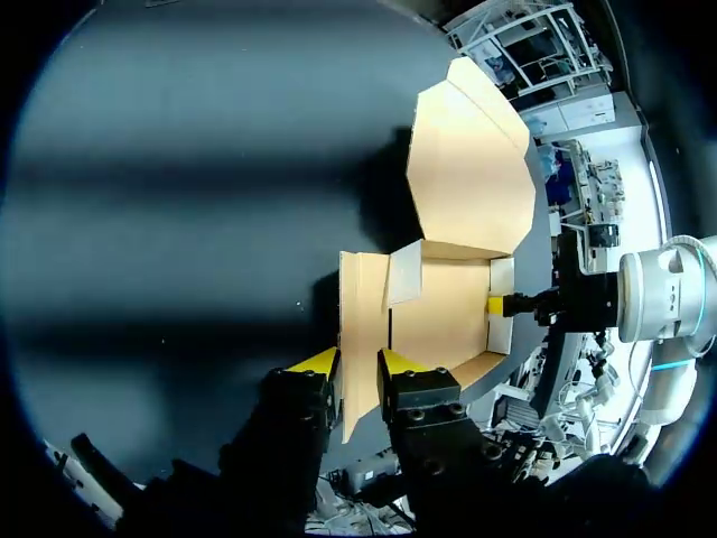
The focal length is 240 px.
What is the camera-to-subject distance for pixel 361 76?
194mm

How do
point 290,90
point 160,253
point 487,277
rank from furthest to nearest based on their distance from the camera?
point 487,277 → point 290,90 → point 160,253

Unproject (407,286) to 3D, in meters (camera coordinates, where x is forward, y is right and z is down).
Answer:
(0.174, 0.035, 0.018)

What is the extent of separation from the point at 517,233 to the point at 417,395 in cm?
26.7

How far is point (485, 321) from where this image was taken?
0.29 metres

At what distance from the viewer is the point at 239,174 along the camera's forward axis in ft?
0.46

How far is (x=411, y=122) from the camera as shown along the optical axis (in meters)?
0.23

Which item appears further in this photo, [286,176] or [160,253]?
[286,176]

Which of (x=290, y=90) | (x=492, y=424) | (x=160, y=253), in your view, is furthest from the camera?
(x=492, y=424)

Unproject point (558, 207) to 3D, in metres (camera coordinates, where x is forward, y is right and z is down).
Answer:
(2.905, 3.372, -0.934)

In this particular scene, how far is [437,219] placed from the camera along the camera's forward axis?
168mm

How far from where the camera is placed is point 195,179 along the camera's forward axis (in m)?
0.12

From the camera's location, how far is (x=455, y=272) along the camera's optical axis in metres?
0.25

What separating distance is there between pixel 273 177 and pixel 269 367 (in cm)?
13.4

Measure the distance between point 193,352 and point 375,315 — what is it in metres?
0.14

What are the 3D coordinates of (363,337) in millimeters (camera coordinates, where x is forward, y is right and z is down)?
(184, 2, 60)

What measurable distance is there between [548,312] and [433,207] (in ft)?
0.60

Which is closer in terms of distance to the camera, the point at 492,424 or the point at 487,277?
the point at 487,277

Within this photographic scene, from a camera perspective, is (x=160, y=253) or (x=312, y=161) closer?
(x=160, y=253)

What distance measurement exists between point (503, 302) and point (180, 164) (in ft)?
1.18

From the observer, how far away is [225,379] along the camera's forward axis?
0.13m

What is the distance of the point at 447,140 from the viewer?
151 mm

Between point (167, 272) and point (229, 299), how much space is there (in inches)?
1.84
